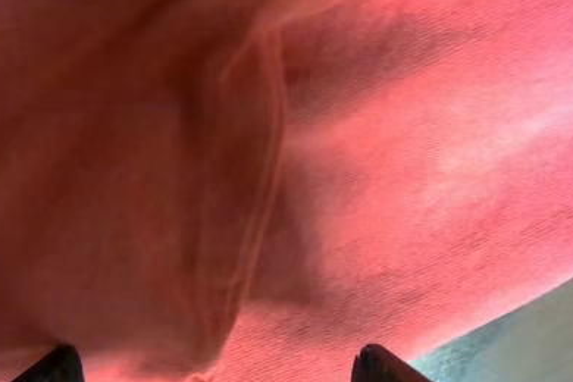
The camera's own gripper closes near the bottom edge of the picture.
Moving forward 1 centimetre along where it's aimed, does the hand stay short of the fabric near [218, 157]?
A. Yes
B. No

A

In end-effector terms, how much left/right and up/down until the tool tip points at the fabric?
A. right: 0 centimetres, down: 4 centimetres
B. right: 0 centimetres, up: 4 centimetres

B

